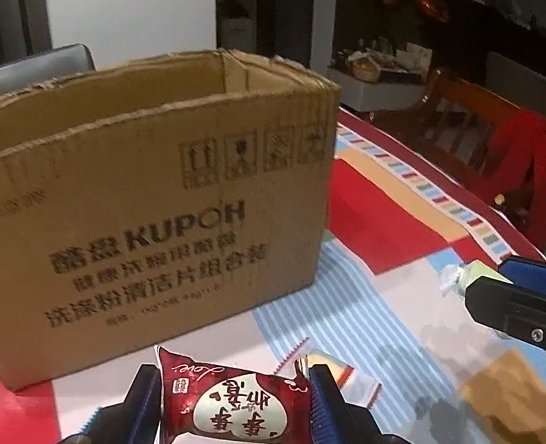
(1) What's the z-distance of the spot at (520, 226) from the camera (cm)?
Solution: About 56 centimeters
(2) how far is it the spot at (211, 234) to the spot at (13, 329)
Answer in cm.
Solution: About 12 centimeters
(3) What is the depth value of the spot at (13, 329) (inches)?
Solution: About 6 inches
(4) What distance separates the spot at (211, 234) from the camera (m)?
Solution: About 0.20 meters
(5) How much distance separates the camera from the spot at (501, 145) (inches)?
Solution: About 25 inches
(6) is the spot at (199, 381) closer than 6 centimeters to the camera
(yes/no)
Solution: No
